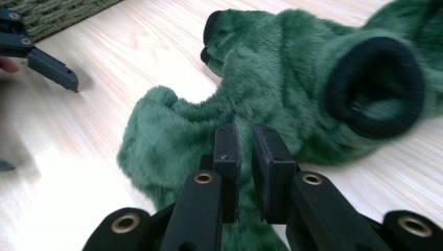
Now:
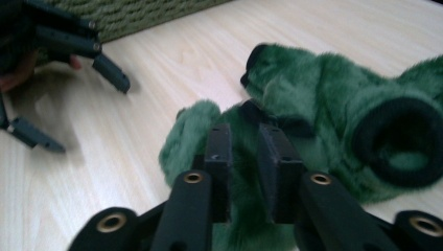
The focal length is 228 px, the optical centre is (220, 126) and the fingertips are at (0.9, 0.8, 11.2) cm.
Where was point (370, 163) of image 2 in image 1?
[345, 120]
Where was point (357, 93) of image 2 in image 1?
[323, 47]
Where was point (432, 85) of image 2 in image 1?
[397, 25]
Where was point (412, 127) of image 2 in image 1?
[383, 71]
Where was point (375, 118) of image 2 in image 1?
[345, 68]
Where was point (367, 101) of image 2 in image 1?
[334, 53]
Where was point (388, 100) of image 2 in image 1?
[355, 46]
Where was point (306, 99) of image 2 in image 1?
[270, 64]
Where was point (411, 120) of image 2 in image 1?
[381, 64]
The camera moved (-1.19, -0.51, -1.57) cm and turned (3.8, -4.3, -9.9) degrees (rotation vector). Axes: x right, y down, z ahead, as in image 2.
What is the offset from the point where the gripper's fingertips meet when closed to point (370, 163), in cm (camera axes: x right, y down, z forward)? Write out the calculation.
Match in image 1: (345, 120)
Lens distortion: small
With the camera's turn undone = (345, 120) rotated by (-3.8, 4.3, 9.9) degrees = (366, 159)
Disparity in x = 366 − 370 = -4 px, too small to triangulate
Depth ≈ 12.7 cm
Right of the camera = (x − centre x) × depth / focal length = (370 − 220) × 12.7 / 228 = 8.4 cm
Down from the camera = (y − centre y) × depth / focal length = (163 − 126) × 12.7 / 228 = 2.1 cm
Offset = (right, down, depth) − fingertips = (8.4, 2.1, 12.7) − (0.9, 0.8, 11.2) = (7.5, 1.3, 1.5) cm
Between the fingers? no
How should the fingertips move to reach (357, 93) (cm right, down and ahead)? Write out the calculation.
Match in image 1: (323, 47)
Lens distortion: small
With the camera's turn undone = (323, 47) rotated by (-3.8, 4.3, 9.9) degrees = (353, 81)
Disparity in y = 81 − 93 = -12 px
Pixels from centre = 81 − 126 = -45 px
Depth = (focal length × move down − pixels from centre × move ahead) / disparity = (228 × (-0.51) − (-45) × (-1.57)) / (-12) = (-116.28 − 70.65) / (-12) = -186.93 / (-12) = 15.6 cm
Right of the camera = (x − centre x) × depth / focal length = (357 − 220) × 15.6 / 228 = 9.4 cm
Down from the camera = (y − centre y) × depth / focal length = (93 − 126) × 15.6 / 228 = -2.3 cm
Offset = (right, down, depth) − fingertips = (9.4, -2.3, 15.6) − (0.9, 0.8, 11.2) = (8.5, -3.1, 4.4) cm
Between the fingers? no
